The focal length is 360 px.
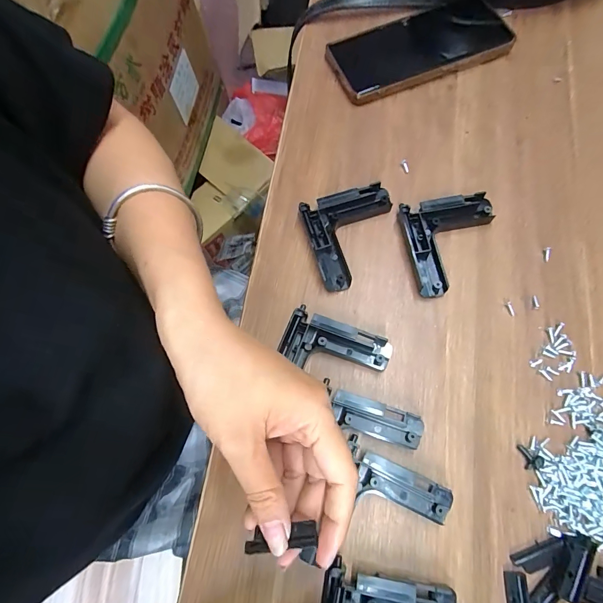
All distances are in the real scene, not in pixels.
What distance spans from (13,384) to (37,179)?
103 millimetres

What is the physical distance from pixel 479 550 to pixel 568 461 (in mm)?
81

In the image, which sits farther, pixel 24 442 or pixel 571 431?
pixel 571 431

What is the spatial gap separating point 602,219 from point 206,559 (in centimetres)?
38.6

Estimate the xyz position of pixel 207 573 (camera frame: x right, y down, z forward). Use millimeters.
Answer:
(-58, 170, 209)

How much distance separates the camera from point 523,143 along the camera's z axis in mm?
311

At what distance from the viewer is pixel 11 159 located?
18.3 cm

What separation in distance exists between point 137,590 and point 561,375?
56.7 cm

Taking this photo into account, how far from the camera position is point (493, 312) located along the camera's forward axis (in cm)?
25.9

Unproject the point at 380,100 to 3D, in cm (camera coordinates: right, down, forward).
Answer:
(7.3, -18.0, 33.9)

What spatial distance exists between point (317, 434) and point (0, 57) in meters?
0.241

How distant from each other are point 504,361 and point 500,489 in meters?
0.086

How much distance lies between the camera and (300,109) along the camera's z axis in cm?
35.1

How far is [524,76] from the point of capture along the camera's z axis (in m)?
0.338

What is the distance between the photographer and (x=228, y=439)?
0.515 feet

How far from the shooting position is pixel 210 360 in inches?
6.60

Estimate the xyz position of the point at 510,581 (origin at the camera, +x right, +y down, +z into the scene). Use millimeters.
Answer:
(125, 168, 191)

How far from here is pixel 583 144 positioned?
0.316 meters

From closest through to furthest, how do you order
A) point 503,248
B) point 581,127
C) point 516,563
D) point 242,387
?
point 242,387, point 516,563, point 503,248, point 581,127

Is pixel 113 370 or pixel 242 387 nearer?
pixel 242 387

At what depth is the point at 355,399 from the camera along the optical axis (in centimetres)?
22.8

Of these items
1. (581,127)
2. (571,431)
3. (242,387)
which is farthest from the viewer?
(581,127)

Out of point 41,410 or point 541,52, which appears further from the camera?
point 541,52
